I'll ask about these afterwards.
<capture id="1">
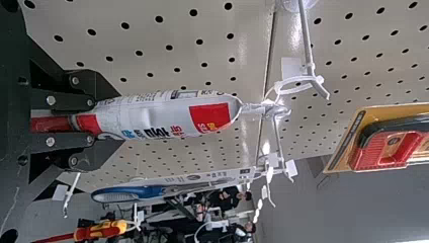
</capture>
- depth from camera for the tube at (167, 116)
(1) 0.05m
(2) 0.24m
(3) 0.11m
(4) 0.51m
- (3) 0.11m
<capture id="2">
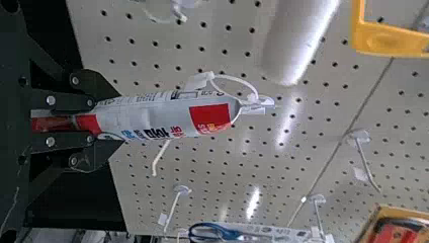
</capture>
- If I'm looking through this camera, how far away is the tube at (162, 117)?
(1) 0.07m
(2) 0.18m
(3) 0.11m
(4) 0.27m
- (3) 0.11m
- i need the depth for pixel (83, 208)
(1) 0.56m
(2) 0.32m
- (1) 0.56m
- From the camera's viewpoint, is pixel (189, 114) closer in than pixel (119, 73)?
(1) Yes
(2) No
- (1) Yes
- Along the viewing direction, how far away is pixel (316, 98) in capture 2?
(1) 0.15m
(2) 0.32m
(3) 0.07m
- (2) 0.32m
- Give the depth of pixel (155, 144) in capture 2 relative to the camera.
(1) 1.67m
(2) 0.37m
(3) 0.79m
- (2) 0.37m
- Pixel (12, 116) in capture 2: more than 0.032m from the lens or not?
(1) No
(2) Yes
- (2) Yes
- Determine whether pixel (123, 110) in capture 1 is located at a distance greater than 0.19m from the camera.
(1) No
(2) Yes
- (1) No
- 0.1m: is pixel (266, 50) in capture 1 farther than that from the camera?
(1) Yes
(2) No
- (1) Yes
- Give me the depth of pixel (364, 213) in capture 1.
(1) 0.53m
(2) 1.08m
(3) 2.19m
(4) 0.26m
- (3) 2.19m
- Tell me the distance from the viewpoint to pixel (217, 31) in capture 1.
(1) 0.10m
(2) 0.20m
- (2) 0.20m
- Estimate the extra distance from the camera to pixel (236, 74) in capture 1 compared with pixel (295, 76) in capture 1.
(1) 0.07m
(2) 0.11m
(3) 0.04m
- (2) 0.11m
